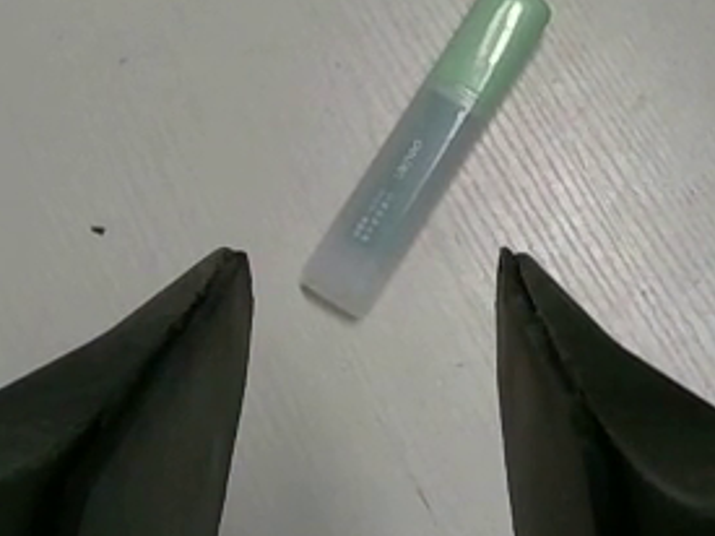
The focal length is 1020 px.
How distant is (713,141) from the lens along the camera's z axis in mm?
325

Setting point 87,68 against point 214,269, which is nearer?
point 214,269

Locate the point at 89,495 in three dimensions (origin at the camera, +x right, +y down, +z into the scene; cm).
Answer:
(-2.0, 1.7, 8.0)

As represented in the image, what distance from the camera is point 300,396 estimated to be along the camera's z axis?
32.3cm

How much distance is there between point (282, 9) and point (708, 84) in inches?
5.71

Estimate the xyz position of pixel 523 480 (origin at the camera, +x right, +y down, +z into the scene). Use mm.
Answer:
(19, 23, 115)

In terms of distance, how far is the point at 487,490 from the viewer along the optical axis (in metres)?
0.316

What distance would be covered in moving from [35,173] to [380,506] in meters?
0.154

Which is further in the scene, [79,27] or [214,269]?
[79,27]

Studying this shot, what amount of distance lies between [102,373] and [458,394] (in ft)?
0.749

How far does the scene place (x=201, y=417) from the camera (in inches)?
4.75

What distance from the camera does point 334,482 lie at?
1.046 ft

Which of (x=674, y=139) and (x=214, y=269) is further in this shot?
(x=674, y=139)

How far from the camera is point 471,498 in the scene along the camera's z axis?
1.035 feet

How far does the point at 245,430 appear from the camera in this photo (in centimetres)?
32.3

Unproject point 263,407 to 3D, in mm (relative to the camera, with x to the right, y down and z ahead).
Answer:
(-28, 42, 323)

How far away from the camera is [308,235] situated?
0.330 meters

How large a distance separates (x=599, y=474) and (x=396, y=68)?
0.273 m

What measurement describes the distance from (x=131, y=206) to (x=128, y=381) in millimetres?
244

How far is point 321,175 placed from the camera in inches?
13.07

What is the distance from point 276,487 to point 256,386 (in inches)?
1.23
